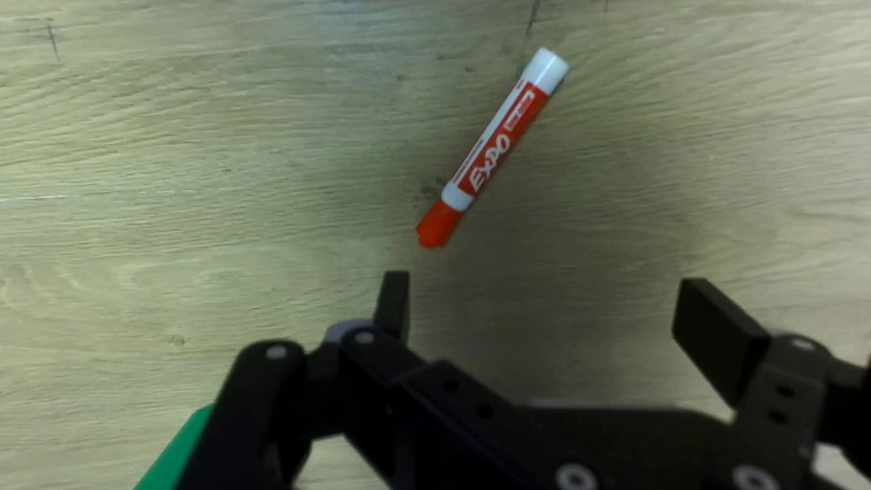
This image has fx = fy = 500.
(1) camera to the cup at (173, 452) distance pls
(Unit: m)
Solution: 0.287 m
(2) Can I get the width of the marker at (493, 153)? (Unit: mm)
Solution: 18 mm
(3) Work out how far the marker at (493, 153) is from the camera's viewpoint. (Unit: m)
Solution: 0.265 m
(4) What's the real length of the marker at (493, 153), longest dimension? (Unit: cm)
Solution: 12.3 cm
